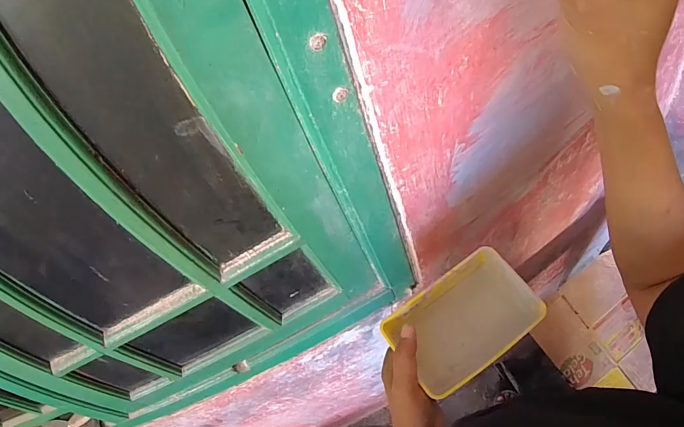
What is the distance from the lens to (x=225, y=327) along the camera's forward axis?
0.509 metres

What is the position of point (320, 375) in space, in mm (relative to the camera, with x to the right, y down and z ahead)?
(-48, 322, 754)

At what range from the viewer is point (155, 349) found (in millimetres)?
490

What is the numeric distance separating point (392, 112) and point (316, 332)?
39.4 centimetres

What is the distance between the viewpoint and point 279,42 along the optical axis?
241 millimetres

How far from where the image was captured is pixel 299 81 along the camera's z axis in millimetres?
270

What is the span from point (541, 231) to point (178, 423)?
0.819 metres

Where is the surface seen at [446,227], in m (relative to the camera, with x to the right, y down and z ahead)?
(0.140, 0.020, 0.532)

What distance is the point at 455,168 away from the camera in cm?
43.9

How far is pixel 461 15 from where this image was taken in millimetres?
283

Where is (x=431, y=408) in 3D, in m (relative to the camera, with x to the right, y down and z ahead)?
(0.088, 0.210, 0.384)

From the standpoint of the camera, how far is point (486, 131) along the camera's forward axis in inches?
16.31

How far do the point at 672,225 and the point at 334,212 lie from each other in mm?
318

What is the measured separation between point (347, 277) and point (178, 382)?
316 millimetres

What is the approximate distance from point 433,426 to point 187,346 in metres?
0.333

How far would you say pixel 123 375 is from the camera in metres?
0.497

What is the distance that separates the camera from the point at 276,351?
0.589m

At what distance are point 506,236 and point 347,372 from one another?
1.418 ft
